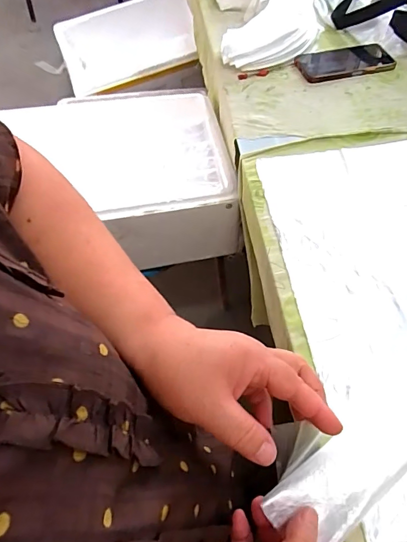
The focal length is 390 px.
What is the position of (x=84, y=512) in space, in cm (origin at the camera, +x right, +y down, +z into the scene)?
(-5.2, 10.8, 18.3)

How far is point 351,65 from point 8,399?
72.6cm

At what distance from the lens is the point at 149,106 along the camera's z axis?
30.75 inches

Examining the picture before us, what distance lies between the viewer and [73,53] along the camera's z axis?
165.5 cm

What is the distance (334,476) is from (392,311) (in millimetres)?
174

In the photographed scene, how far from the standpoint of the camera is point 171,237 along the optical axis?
655mm

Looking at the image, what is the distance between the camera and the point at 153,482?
0.788ft

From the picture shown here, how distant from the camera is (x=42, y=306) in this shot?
8.38 inches

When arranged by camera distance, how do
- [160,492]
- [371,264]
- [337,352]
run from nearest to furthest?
1. [160,492]
2. [337,352]
3. [371,264]

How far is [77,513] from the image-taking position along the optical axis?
7.11 inches

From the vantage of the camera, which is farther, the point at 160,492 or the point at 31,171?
the point at 31,171

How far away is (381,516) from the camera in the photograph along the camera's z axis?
0.933 feet

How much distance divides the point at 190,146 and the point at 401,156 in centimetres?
35.0

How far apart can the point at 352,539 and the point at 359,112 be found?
0.563 m

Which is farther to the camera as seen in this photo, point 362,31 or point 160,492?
point 362,31

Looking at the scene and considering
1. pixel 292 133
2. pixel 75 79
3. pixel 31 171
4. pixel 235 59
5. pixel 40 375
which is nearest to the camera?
pixel 40 375

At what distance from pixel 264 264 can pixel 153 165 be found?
0.396m

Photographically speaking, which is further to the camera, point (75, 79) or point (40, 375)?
point (75, 79)

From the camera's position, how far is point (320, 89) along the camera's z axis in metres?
0.634

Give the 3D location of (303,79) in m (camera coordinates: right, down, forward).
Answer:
(0.174, -0.328, 0.662)

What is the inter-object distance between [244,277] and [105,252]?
1.524 ft

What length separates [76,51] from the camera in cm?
167.3

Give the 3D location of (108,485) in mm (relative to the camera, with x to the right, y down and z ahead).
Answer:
(-45, 105, 199)
